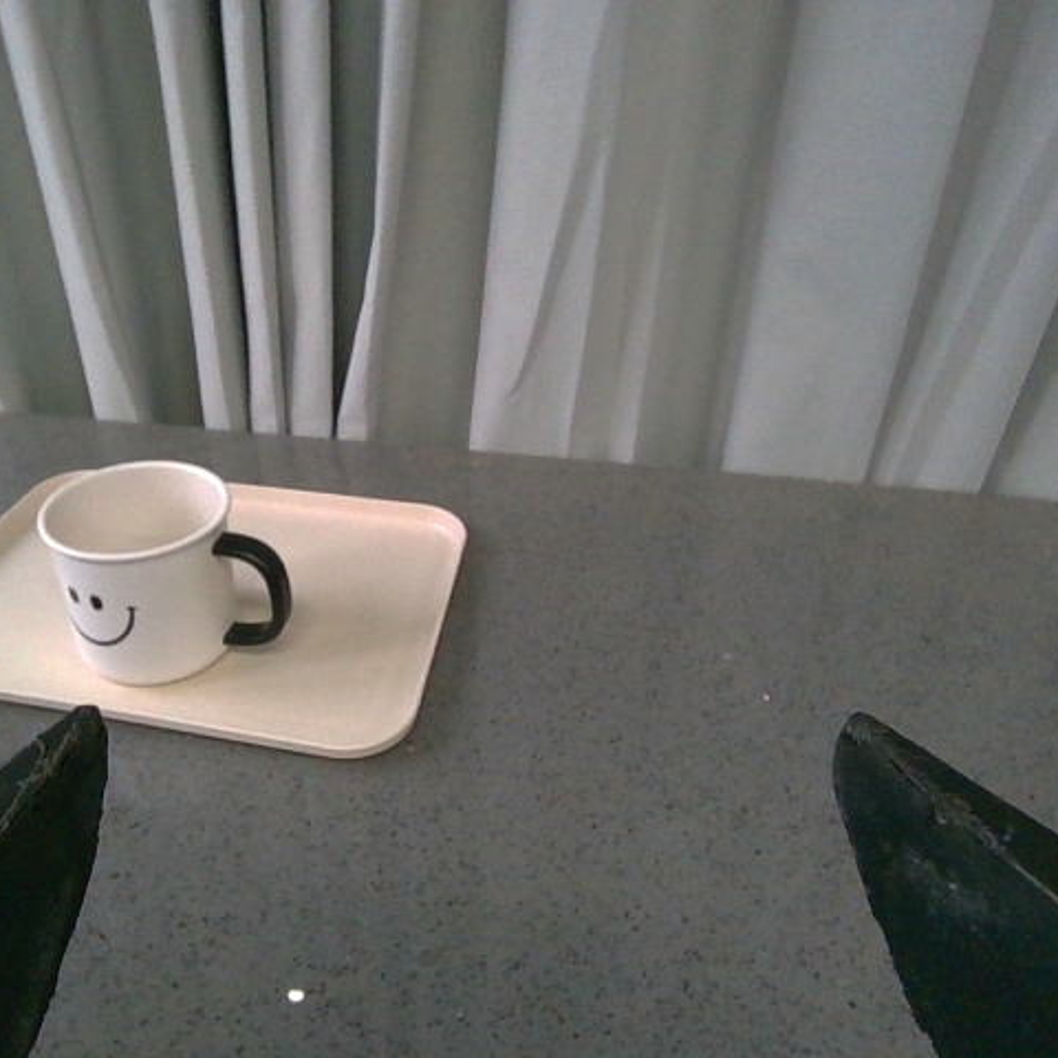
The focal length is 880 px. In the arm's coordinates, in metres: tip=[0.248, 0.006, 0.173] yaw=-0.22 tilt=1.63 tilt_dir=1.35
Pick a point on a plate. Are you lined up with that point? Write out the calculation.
Plate: at (353, 642)
Spot straight below the gripper: below the picture
Offset right in the picture ≈ -0.040 m
Offset up in the picture ≈ 0.324 m
Picture right, in the arm's axes = (cos(yaw), sin(yaw)) = (cos(-0.22), sin(-0.22)) = (0.976, -0.218)
Picture up, in the arm's axes = (-sin(yaw), cos(yaw)) = (0.218, 0.976)
Move = offset right × picture right + offset up × picture up = -0.040 × (0.976, -0.218) + 0.324 × (0.218, 0.976) = (0.032, 0.325) m
New position = tip + move = (0.248, 0.006) + (0.032, 0.325) = (0.280, 0.331) m
Length of the move = √(0.032² + 0.325²) = 0.327 m
Lined up (within 0.02 m)? 0.327 ≥ 0.02, so no
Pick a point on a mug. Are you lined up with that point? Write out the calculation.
Mug: at (137, 574)
Spot straight below the gripper: below the picture
Offset right in the picture ≈ -0.132 m
Offset up in the picture ≈ 0.271 m
Picture right, in the arm's axes = (cos(yaw), sin(yaw)) = (cos(-0.22), sin(-0.22)) = (0.976, -0.218)
Picture up, in the arm's axes = (-sin(yaw), cos(yaw)) = (0.218, 0.976)
Move = offset right × picture right + offset up × picture up = -0.132 × (0.976, -0.218) + 0.271 × (0.218, 0.976) = (-0.070, 0.293) m
New position = tip + move = (0.248, 0.006) + (-0.070, 0.293) = (0.178, 0.299) m
Length of the move = √((-0.070)² + 0.293²) = 0.301 m
Lined up (within 0.02 m)? 0.301 ≥ 0.02, so no
